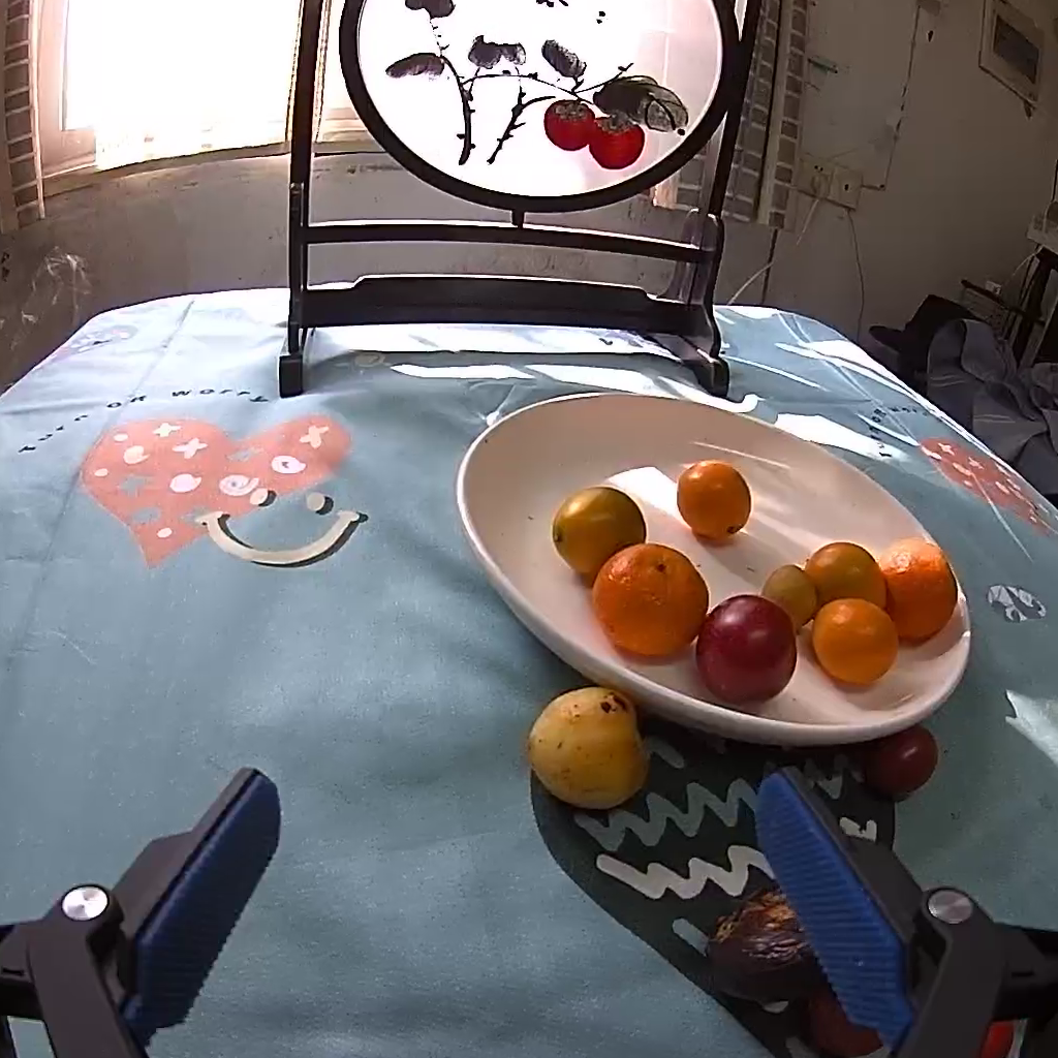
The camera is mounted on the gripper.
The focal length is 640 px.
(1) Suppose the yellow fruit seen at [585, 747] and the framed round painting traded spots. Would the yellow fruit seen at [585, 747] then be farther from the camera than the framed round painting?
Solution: yes
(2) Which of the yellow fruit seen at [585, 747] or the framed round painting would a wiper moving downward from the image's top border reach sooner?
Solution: the framed round painting
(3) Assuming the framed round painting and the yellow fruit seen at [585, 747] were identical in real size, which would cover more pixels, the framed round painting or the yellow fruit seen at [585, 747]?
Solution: the yellow fruit
